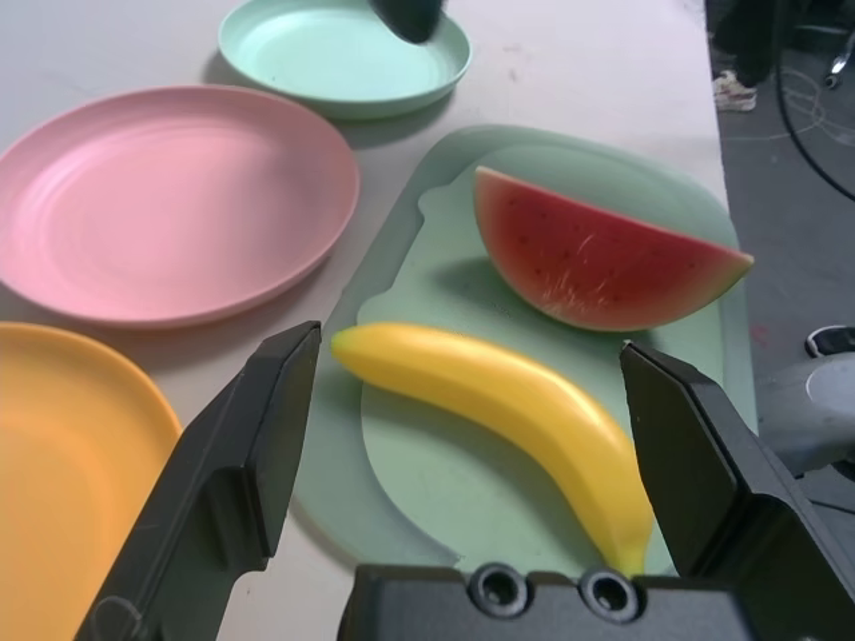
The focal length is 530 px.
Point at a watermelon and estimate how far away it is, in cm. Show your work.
Pixel: (601, 270)
Edge pixels: (479, 230), (705, 304)
Size in the image = √((705 - 479)² + (304 - 230)²) = 238 px
True size ≈ 12.0 cm
Depth = focal length · true size / size in the image = 530 · 12.0 / 238 = 26.7 cm
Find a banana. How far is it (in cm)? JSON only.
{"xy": [502, 390], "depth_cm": 23.5}
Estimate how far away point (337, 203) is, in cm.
32.5
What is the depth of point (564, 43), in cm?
51.1
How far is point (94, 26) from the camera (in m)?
0.45
